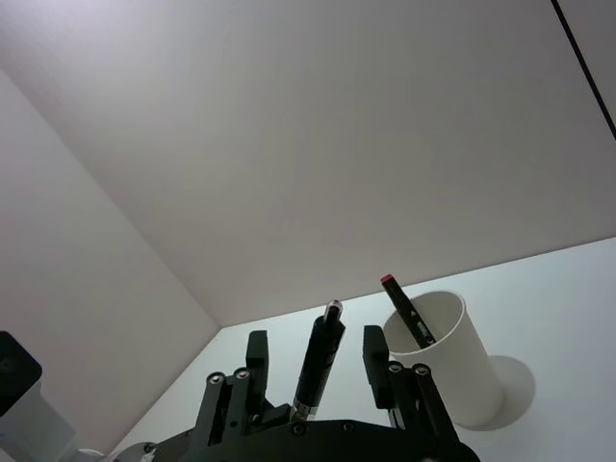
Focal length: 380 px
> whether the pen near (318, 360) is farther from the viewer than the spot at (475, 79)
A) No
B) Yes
A
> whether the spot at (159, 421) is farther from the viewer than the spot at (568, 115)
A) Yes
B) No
A
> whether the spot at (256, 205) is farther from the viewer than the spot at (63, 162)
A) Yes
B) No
B
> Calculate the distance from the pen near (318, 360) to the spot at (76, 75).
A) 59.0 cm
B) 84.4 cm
B
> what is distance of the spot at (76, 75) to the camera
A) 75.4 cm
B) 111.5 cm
A
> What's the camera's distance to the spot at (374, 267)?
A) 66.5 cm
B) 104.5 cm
A
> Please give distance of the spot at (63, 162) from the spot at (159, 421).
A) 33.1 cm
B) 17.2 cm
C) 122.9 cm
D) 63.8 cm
D
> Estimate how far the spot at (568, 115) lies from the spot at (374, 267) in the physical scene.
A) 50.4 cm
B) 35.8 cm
B
